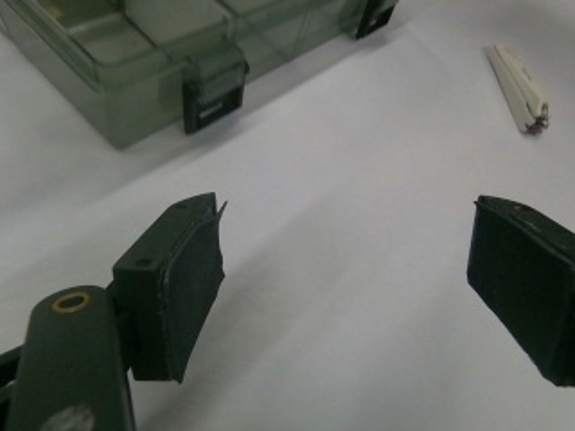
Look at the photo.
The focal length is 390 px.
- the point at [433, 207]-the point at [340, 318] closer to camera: The point at [340, 318].
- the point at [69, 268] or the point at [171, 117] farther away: The point at [171, 117].
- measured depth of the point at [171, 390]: 11 cm.
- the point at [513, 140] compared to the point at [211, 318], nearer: The point at [211, 318].
